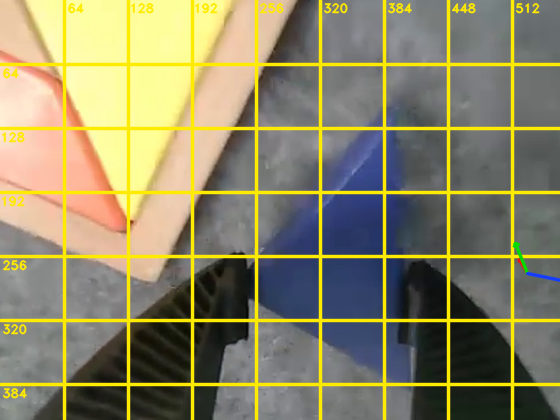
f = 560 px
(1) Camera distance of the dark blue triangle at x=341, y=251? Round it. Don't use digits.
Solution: Twelve centimetres.
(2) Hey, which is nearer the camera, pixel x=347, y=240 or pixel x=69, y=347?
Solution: Pixel x=347, y=240.
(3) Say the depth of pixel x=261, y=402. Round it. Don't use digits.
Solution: Sixteen centimetres.
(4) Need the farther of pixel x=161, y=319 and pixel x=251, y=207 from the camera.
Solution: Pixel x=251, y=207.
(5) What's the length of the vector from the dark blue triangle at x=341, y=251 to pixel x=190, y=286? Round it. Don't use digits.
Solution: Three centimetres.
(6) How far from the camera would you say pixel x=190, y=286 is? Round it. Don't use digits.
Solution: Eleven centimetres.
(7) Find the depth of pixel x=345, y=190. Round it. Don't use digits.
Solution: Eleven centimetres.
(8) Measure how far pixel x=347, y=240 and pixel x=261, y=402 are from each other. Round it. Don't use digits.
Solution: Six centimetres.
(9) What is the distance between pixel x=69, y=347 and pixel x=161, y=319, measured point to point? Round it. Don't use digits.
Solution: Six centimetres.
